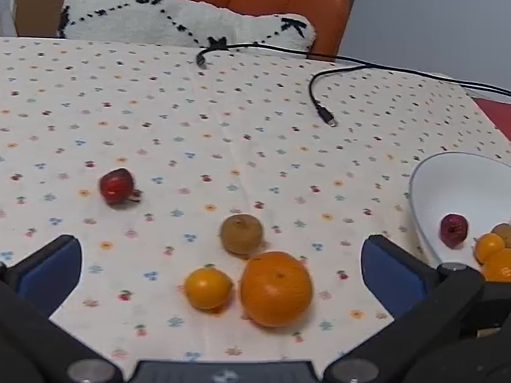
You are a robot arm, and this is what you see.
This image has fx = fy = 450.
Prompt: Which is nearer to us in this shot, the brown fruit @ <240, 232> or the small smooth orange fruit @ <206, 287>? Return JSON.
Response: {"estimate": "small smooth orange fruit"}

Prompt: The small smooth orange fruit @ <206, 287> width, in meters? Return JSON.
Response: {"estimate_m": 0.027}

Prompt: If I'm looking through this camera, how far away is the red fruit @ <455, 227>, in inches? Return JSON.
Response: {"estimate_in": 12.3}

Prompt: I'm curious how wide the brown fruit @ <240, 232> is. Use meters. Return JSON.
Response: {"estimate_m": 0.027}

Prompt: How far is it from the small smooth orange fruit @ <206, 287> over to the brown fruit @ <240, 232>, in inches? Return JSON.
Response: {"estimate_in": 1.9}

